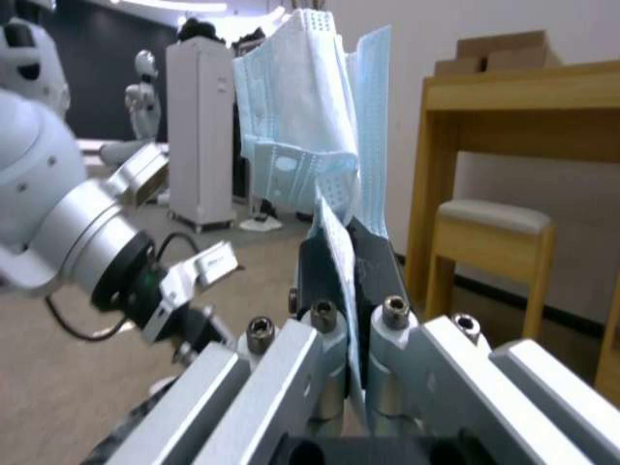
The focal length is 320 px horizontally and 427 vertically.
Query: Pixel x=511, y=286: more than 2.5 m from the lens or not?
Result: no
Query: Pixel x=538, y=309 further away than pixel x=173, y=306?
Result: yes
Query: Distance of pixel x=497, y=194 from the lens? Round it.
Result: 1.6 m
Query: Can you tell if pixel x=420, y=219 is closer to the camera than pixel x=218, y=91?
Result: yes
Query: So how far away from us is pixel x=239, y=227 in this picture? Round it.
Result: 2.6 m
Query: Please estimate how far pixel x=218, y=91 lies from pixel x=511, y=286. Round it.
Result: 2.1 m
